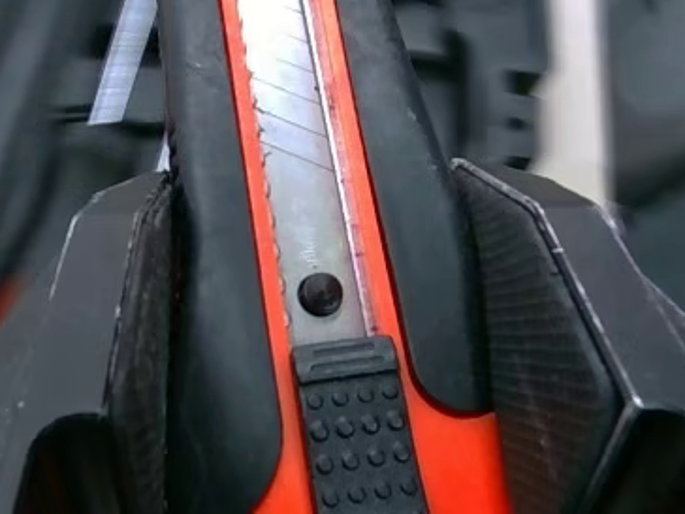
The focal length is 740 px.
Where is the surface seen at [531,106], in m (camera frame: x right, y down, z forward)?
(0.058, -0.047, 0.233)

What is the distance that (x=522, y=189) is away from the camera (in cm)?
8.0

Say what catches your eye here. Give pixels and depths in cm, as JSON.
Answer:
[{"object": "knife", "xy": [279, 166], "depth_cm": 9.0}]

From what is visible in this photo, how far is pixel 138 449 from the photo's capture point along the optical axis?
0.060 m

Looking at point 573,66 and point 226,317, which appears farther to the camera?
point 573,66

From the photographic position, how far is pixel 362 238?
0.282ft

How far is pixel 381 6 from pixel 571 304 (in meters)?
0.056

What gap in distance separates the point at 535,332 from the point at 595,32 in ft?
0.772

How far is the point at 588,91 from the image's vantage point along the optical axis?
0.851ft

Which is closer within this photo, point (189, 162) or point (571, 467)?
point (571, 467)

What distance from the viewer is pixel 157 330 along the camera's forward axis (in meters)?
0.069

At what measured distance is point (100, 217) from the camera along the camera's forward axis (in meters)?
0.071

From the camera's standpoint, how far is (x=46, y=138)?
0.184 metres

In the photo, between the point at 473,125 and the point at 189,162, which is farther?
the point at 473,125

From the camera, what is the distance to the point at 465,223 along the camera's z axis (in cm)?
8.8

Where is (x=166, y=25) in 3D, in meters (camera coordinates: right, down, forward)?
(-0.025, -0.032, 0.101)
